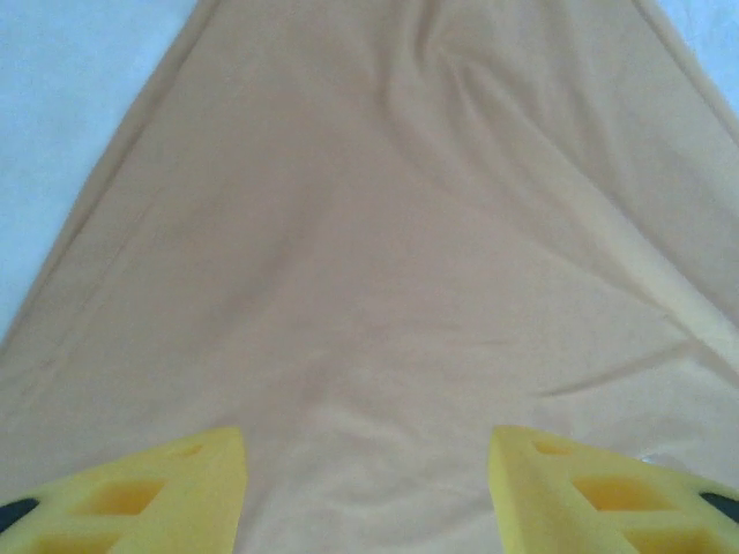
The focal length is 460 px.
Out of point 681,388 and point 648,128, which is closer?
point 648,128

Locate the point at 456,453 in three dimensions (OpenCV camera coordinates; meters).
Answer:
(0.044, 0.083, 0.214)

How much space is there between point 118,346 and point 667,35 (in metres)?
0.261

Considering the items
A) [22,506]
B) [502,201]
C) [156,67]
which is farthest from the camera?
[502,201]

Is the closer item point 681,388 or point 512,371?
point 512,371

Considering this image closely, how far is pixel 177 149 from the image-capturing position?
15.2 centimetres

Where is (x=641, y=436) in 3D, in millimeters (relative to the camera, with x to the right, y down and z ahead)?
(154, 88, 249)

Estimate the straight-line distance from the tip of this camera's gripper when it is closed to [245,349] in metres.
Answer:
0.093

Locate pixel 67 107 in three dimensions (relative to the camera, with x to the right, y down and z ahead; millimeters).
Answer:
(-93, -54, 141)

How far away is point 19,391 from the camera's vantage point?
0.154 m

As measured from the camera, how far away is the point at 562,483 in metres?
0.067

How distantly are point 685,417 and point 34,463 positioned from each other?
31.6 cm

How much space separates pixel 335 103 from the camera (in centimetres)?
16.4

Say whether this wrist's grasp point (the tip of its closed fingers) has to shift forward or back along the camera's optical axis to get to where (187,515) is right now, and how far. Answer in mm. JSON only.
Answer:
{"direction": "back", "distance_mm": 28}

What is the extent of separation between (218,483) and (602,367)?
0.211 meters

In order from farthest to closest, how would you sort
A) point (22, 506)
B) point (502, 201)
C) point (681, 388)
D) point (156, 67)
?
1. point (681, 388)
2. point (502, 201)
3. point (156, 67)
4. point (22, 506)

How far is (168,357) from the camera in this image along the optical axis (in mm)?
166

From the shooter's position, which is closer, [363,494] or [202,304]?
[202,304]

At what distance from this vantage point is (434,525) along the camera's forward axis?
0.219 meters

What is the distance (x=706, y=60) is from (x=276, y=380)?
9.45 inches

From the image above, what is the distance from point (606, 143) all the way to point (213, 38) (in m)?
0.168

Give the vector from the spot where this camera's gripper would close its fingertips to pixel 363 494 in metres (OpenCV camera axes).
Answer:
(-0.001, 0.062, 0.111)

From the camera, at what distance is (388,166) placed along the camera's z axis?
174 mm

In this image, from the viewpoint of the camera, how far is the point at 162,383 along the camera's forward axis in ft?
0.549

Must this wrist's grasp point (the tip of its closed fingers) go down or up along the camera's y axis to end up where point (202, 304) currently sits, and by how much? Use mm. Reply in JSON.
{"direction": "up", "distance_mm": 26}

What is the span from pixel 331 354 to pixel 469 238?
0.246 feet

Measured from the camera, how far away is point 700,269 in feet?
0.769
